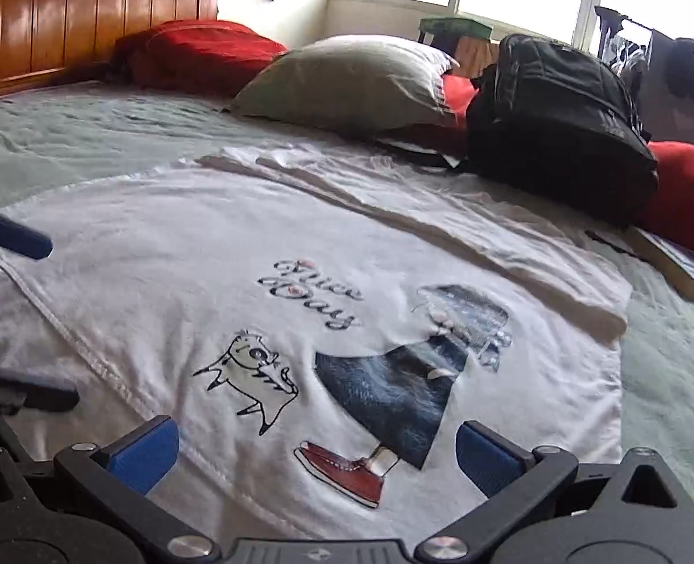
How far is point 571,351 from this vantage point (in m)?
0.260

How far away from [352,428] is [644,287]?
441mm

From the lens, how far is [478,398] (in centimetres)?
20.6

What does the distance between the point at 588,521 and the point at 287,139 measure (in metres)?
0.671

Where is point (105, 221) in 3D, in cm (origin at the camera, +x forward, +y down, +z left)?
(28.6, -4.9, 17.9)

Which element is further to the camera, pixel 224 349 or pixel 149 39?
pixel 149 39

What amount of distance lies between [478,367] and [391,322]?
0.185 feet

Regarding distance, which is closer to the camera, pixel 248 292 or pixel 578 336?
pixel 248 292

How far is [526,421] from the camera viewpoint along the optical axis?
0.652ft

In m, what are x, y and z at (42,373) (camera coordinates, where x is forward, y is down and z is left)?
(0.169, 0.041, 0.148)

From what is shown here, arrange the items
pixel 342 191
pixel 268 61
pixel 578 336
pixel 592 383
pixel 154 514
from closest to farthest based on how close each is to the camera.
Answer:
1. pixel 154 514
2. pixel 592 383
3. pixel 578 336
4. pixel 342 191
5. pixel 268 61

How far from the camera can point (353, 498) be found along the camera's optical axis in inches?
5.93

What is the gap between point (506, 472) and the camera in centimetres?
9.7

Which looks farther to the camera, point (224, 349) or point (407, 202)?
point (407, 202)

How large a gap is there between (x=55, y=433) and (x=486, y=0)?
9.035 ft

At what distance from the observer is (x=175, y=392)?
0.570 ft

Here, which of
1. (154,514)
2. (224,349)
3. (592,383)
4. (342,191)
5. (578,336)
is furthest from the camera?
(342,191)

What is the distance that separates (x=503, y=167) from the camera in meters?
0.656

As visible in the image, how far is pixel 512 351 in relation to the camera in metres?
0.244

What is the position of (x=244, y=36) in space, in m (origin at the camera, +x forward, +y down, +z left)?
(1.200, -0.793, 0.310)

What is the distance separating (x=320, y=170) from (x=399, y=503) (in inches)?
15.22

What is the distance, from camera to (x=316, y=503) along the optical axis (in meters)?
0.145

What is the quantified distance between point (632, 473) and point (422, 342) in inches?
6.56
